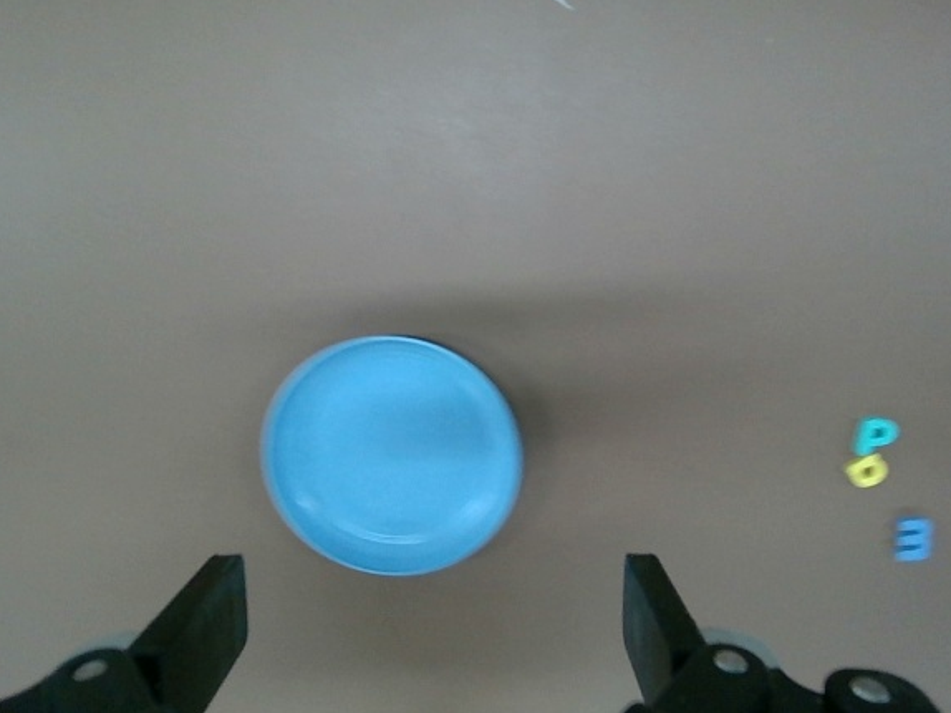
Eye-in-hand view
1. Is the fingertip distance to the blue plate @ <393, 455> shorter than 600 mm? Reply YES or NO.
YES
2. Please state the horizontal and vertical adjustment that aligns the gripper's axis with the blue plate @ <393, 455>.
left by 57 mm and down by 72 mm
